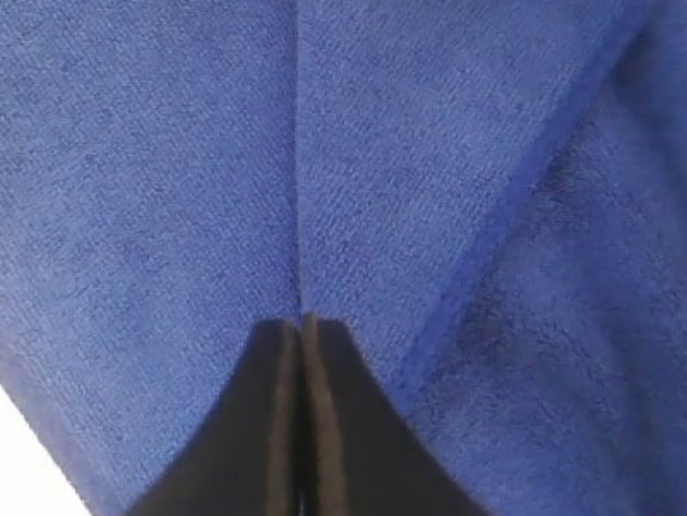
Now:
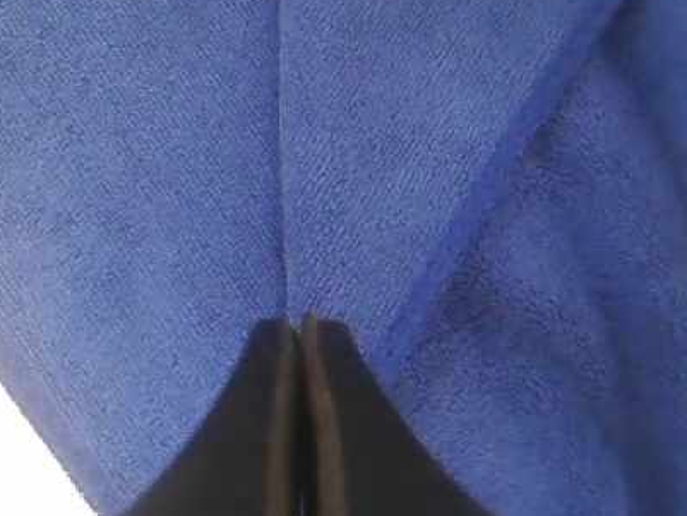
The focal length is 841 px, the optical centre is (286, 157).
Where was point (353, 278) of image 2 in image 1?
[368, 309]
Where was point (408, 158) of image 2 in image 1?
[423, 190]
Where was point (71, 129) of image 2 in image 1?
[91, 159]
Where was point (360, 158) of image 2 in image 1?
[375, 190]
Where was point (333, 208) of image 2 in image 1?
[348, 239]
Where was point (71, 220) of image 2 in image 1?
[90, 249]
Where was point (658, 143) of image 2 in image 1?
[670, 177]
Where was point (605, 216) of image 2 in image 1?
[618, 250]
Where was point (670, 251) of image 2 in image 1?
[683, 284]
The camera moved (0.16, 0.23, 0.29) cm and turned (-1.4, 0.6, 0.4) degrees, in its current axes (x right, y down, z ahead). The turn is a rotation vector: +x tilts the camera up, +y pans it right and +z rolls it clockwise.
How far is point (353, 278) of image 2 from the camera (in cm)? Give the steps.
Match in image 1: (368, 309)
Lens distortion: small
Without the rotation = (368, 309) rotated by (1.4, -0.6, -0.4) degrees = (360, 287)
Parallax in y = 287 − 278 = 9 px, too small to triangulate
Depth by eye ≈ 16.8 cm
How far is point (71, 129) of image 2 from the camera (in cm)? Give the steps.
Match in image 1: (91, 159)
Lens distortion: small
Without the rotation = (91, 159) rotated by (1.4, -0.6, -0.4) degrees = (82, 140)
Parallax in x = 82 − 71 = 11 px
Pixels from centre = 82 − 286 = -204 px
Depth = (focal length × move right − pixels from centre × move ahead) ÷ parallax = (841 × 0.16 − (-204) × 0.29) ÷ 11 = (134.56 − (-59.16)) ÷ 11 = 193.72 ÷ 11 = 17.6 cm
